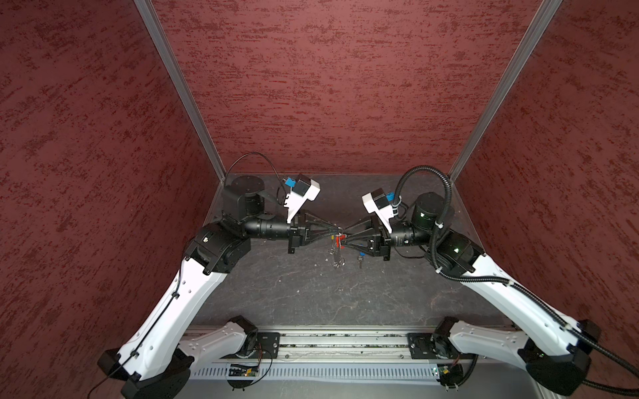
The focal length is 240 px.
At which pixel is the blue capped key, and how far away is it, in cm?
(361, 254), 95.1 cm
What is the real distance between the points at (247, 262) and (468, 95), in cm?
108.7
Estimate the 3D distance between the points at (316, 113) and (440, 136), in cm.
57.2
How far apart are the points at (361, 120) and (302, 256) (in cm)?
61.8
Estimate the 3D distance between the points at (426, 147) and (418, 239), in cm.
75.7
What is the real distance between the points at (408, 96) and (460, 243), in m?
0.671
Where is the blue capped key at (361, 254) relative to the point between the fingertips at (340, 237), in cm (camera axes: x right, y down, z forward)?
10.6, 13.5, 40.7
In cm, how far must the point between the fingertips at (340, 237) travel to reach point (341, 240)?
1.4
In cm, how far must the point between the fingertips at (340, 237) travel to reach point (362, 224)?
5.7
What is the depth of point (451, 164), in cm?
123.1
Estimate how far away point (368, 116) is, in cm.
101.0
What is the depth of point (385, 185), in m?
1.213
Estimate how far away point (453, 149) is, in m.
1.157
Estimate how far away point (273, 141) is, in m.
1.108
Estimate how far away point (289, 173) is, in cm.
126.0
